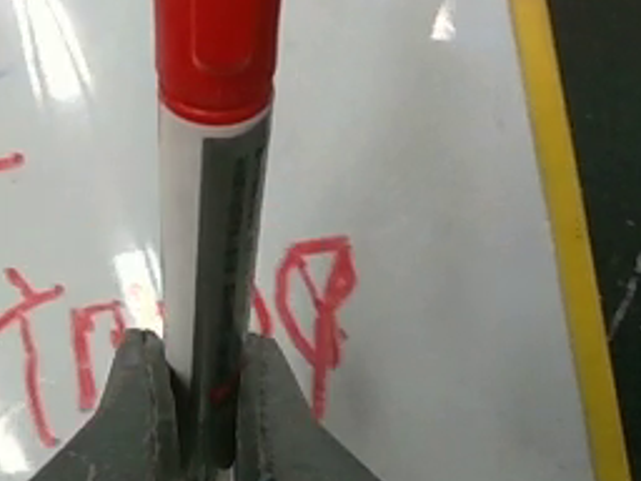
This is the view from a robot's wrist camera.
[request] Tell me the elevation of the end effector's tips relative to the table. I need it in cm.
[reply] The drop is 10.5 cm.
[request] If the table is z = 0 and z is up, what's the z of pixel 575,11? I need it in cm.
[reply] Its height is 0.0 cm.
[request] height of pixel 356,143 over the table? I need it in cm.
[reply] Its height is 9.8 cm.
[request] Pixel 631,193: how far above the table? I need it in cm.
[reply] Its height is 0.0 cm.
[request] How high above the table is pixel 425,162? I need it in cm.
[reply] Its height is 9.5 cm.
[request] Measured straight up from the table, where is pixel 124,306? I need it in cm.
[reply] It's 8.4 cm up.
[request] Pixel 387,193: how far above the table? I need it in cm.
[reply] It's 9.3 cm up.
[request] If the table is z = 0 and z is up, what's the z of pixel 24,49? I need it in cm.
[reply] Its height is 11.3 cm.
